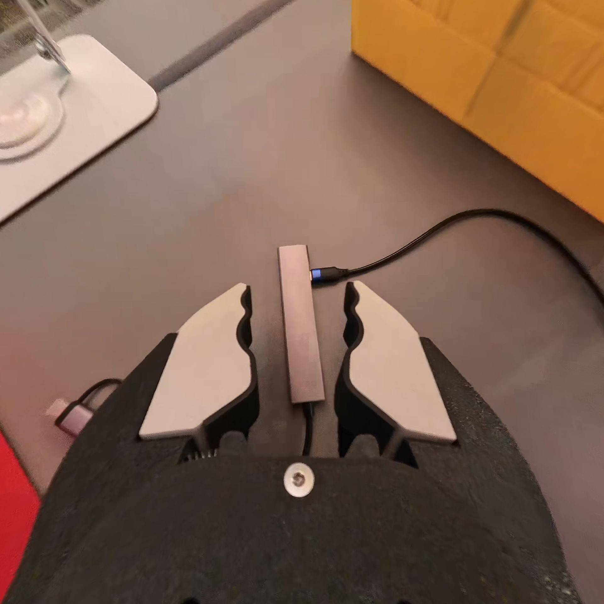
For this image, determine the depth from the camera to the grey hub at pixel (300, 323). 16.4 cm
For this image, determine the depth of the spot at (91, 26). 28.2 cm
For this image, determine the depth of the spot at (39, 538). 4.4 cm
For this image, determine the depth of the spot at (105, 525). 4.3 cm
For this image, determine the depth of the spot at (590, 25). 12.3 cm
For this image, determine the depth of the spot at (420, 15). 17.7 cm
